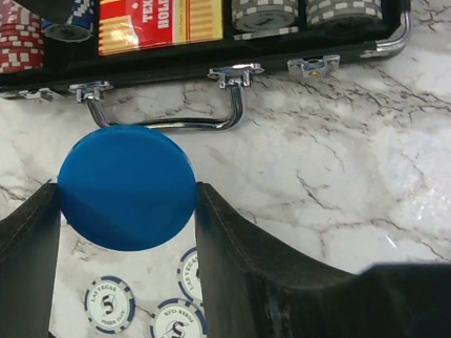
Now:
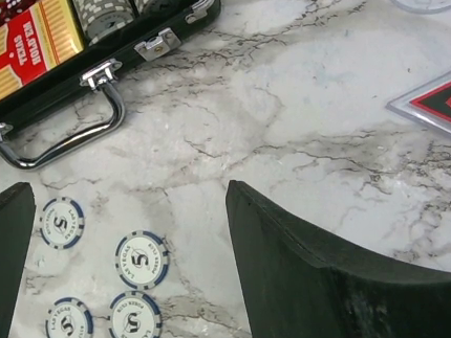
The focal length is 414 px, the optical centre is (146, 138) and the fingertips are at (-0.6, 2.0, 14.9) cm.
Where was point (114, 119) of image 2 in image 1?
[229, 124]
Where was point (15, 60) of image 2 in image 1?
[137, 13]
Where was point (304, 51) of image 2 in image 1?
out of view
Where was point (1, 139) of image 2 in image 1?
[97, 97]
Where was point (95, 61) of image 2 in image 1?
[236, 57]
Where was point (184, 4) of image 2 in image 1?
[368, 36]
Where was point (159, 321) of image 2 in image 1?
out of view
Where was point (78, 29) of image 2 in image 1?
[224, 8]
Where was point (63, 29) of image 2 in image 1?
[206, 0]
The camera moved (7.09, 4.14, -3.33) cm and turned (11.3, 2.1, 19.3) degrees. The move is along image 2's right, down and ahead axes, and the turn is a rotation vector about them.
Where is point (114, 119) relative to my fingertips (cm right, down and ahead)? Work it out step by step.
In image 1: (229, 124)
Lens distortion: small
With the camera's turn undone = (229, 124) rotated by (-11.3, -2.1, -19.3) degrees = (218, 180)
Disparity in x = 218 - 114 = 104 px
Pixels from centre = 218 - 146 = 72 px
Depth = (focal length * move right - pixels from centre * move ahead) / disparity = (414 * 7.09 - 72 * (-3.33)) / 104 = (2935.26 - (-239.76)) / 104 = 3175.02 / 104 = 30.5 cm
Right of the camera = (x - centre x) * depth / focal length = (114 - 146) * 30.5 / 414 = -2.4 cm
Down from the camera = (y - centre y) * depth / focal length = (119 - 138) * 30.5 / 414 = -1.4 cm
Offset = (right, down, depth) - fingertips = (-2.4, -1.4, 30.5) - (-0.6, 2.0, 14.9) = (-1.8, -3.4, 15.6) cm
Between the fingers? no
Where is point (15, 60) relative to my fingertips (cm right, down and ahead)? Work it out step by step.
In image 1: (137, 13)
Lens distortion: small
With the camera's turn undone = (137, 13) rotated by (-11.3, -2.1, -19.3) degrees = (97, 108)
Disparity in x = 97 - 15 = 82 px
Pixels from centre = 97 - 146 = -49 px
Depth = (focal length * move right - pixels from centre * move ahead) / disparity = (414 * 7.09 - (-49) * (-3.33)) / 82 = (2935.26 - 163.17) / 82 = 2772.09 / 82 = 33.8 cm
Right of the camera = (x - centre x) * depth / focal length = (15 - 146) * 33.8 / 414 = -10.7 cm
Down from the camera = (y - centre y) * depth / focal length = (60 - 138) * 33.8 / 414 = -6.4 cm
Offset = (right, down, depth) - fingertips = (-10.7, -6.4, 33.8) - (-0.6, 2.0, 14.9) = (-10.1, -8.4, 18.9) cm
Between the fingers? no
